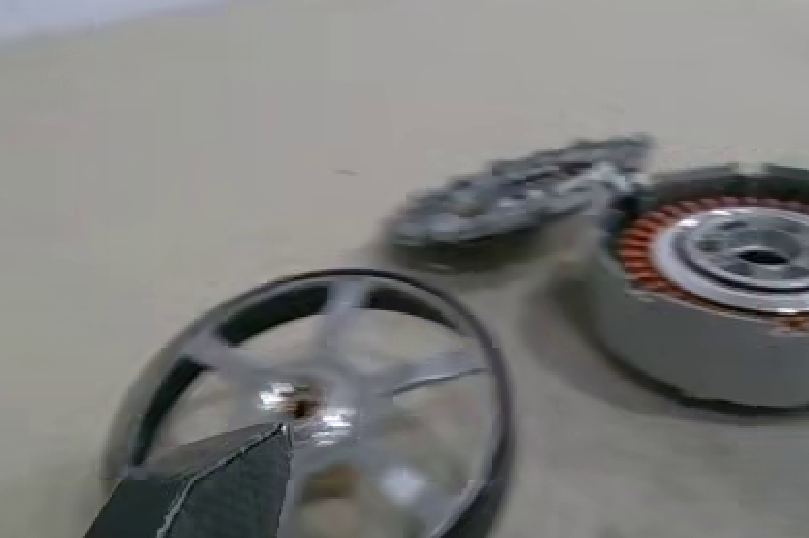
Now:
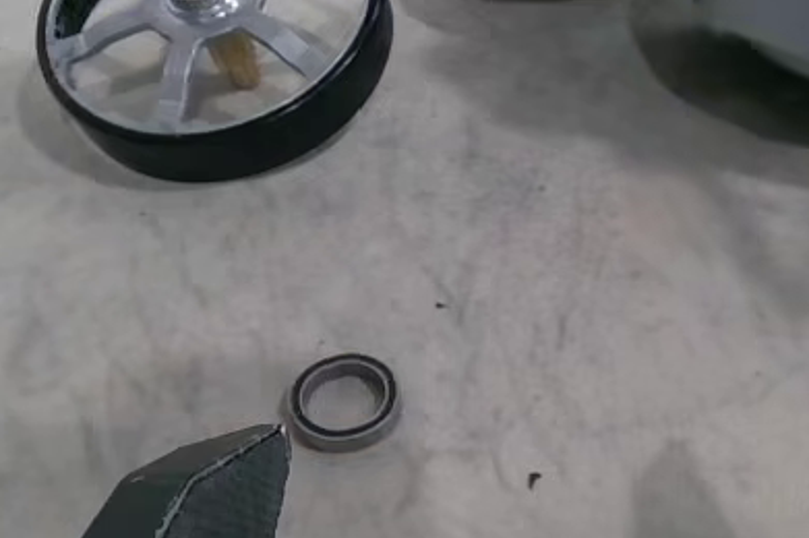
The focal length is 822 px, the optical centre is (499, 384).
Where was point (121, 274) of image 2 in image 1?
out of view
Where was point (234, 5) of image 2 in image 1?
[338, 430]
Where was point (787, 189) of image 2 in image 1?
out of view
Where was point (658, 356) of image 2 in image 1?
out of view
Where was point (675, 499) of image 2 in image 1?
out of view
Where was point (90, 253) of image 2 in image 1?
out of view
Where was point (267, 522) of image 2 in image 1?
on the gripper
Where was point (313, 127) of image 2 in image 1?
out of view
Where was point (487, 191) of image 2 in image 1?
out of view
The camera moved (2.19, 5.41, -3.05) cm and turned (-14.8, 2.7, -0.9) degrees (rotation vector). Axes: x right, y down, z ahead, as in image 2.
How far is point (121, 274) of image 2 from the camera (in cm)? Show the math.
Match in image 1: out of view, so can't triangulate
Depth ≈ 16.8 cm
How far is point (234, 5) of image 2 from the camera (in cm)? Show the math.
Match in image 1: (338, 430)
Lens distortion: small
Corrected for the turn = (338, 430) rotated by (14.8, -2.7, 0.9) degrees = (295, 212)
Parallax in y = 212 − 5 = 207 px
Pixels from centre = 212 − 384 = -172 px
Depth = (focal length × move down − pixels from centre × move ahead) ÷ parallax = (822 × 5.41 − (-172) × (-3.05)) ÷ 207 = (4447.02 − 524.6) ÷ 207 = 3922.42 ÷ 207 = 18.9 cm
